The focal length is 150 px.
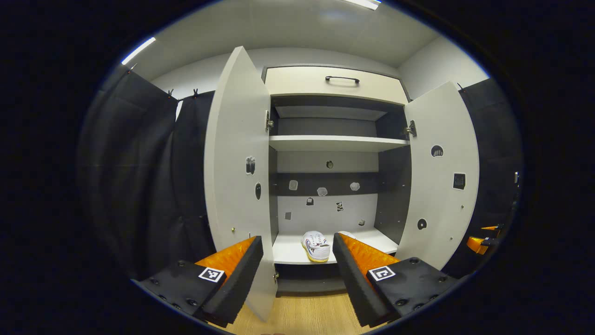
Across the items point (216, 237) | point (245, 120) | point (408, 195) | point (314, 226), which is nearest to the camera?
point (216, 237)

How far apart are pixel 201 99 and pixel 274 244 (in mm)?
1226

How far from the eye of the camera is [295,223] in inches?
28.00

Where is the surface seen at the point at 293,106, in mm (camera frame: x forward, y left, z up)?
(551, 15, 285)

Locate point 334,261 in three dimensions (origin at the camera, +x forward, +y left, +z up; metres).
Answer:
(0.407, -0.129, -0.362)

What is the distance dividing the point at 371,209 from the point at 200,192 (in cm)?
103.0

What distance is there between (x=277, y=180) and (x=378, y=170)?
0.519 metres

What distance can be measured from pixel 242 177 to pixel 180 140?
0.908 meters

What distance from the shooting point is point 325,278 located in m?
0.476

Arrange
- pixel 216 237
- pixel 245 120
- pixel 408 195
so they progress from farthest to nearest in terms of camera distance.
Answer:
pixel 408 195
pixel 245 120
pixel 216 237

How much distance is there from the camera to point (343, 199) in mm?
702

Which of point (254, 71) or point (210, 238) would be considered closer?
point (254, 71)

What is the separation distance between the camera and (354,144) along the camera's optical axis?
18.72 inches

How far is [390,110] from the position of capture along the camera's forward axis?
0.491 meters

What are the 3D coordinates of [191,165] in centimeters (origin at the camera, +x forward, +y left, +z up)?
(79.6, 69.6, 2.7)

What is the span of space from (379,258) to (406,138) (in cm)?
54.2

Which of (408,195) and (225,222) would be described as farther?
(408,195)

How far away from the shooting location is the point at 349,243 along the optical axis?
0.117 metres

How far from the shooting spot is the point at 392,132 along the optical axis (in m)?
0.537

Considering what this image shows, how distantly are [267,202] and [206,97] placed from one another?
1.081 meters

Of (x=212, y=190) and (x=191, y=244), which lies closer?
(x=212, y=190)

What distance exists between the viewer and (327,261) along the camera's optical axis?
0.409m

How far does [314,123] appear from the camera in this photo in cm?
70.4
